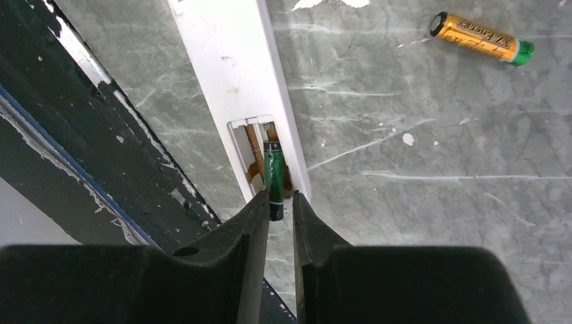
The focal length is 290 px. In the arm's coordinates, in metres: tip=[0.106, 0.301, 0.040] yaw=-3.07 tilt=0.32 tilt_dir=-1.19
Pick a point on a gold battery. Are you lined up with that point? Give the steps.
Gold battery: pixel (451, 28)
Going straight down, the gripper lands at: (281, 191)
Error right in the picture: about 0.070 m
Error up in the picture: about 0.078 m
Picture right, in the arm's axes = (cos(yaw), sin(yaw)) = (cos(-3.07), sin(-3.07)) = (-0.997, -0.072)
Picture up, in the arm's axes = (-sin(yaw), cos(yaw)) = (0.072, -0.997)
Move = error right * picture right + error up * picture up = 0.070 * (-0.997, -0.072) + 0.078 * (0.072, -0.997) = (-0.064, -0.083) m
Goal = tip + move = (0.106, 0.301) + (-0.064, -0.083) = (0.042, 0.218) m
Distance to move = sqrt((-0.064)^2 + (-0.083)^2) = 0.105 m
Lined up (within 0.02 m)? 0.105 >= 0.02, so no
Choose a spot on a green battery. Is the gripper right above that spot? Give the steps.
Green battery: pixel (272, 150)
Going straight down, the gripper lands at: (281, 191)
Error right in the picture: about -0.004 m
Error up in the picture: about 0.021 m
Picture right, in the arm's axes = (cos(yaw), sin(yaw)) = (cos(-3.07), sin(-3.07)) = (-0.997, -0.072)
Picture up, in the arm's axes = (-sin(yaw), cos(yaw)) = (0.072, -0.997)
Move = error right * picture right + error up * picture up = -0.004 * (-0.997, -0.072) + 0.021 * (0.072, -0.997) = (0.005, -0.021) m
Goal = tip + move = (0.106, 0.301) + (0.005, -0.021) = (0.111, 0.280) m
Distance to move = sqrt(0.005^2 + (-0.021)^2) = 0.022 m
Lined up (within 0.02 m)? 0.022 >= 0.02, so no
